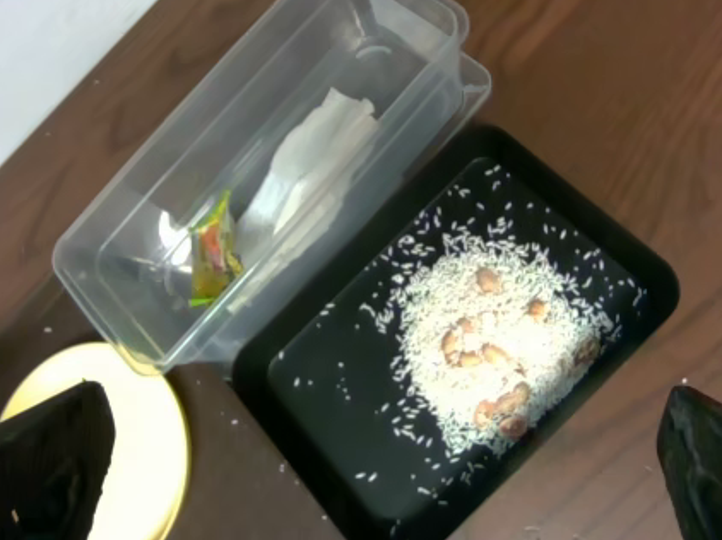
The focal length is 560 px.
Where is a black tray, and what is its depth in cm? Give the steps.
Pixel: (320, 346)
Endpoints: (306, 484), (586, 201)
Apparent size = sqrt((586 - 306)**2 + (484 - 201)**2) = 398 px
Real size ~ 28.6 cm
Depth = focal length * real size / apparent size = 560 * 28.6 / 398 = 40.2 cm
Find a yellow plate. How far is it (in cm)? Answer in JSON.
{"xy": [149, 462], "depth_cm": 43.7}
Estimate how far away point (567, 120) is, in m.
0.431
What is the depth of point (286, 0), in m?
0.413
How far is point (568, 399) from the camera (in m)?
0.373
